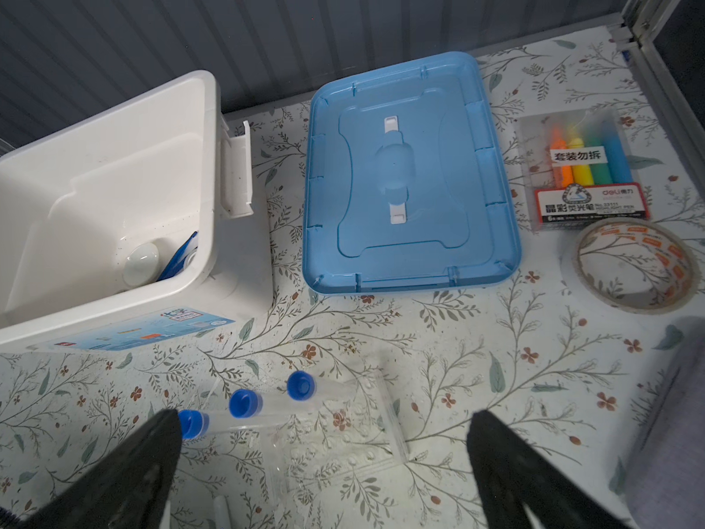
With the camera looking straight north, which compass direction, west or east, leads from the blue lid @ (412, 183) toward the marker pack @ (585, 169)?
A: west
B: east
B: east
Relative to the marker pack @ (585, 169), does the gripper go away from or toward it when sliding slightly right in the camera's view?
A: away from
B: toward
B: toward
